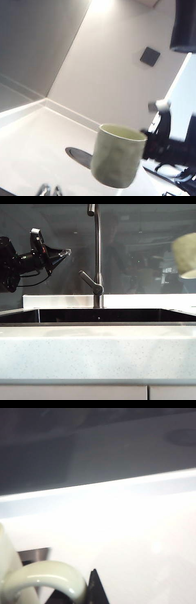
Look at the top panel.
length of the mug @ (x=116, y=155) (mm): 120
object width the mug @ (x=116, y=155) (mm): 80
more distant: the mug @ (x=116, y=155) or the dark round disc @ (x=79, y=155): dark round disc
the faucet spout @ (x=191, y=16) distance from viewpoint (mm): 155
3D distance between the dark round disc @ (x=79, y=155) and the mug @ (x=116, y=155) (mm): 457
